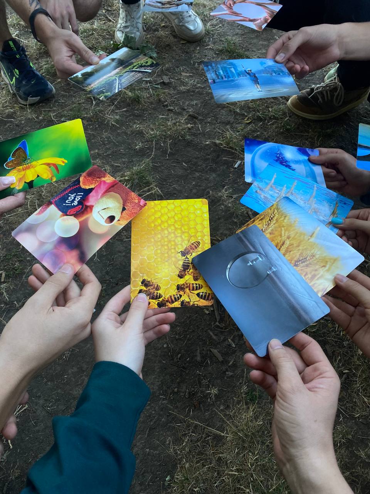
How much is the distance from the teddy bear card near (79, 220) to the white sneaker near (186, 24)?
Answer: 51.3 centimeters or so.
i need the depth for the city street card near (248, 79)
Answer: The city street card near (248, 79) sits about 72.4 centimeters away.
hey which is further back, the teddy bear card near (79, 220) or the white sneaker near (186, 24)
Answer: The white sneaker is deeper.
